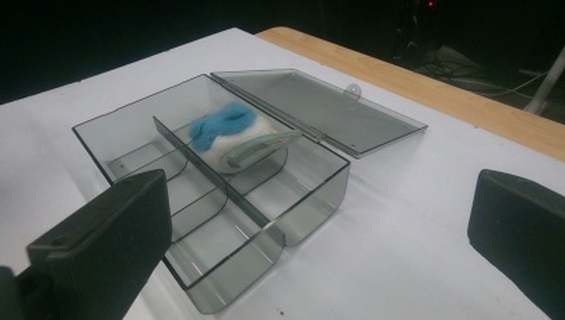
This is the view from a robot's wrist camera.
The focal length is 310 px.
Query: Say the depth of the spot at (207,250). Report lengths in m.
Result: I'd estimate 0.206 m.
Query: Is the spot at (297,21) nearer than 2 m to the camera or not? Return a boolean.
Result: True
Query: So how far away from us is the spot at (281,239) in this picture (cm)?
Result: It's roughly 18.5 cm from the lens.
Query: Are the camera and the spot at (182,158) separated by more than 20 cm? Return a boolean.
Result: True
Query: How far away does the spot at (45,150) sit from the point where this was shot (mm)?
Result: Close to 297 mm.
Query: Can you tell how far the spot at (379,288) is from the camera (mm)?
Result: Around 184 mm.
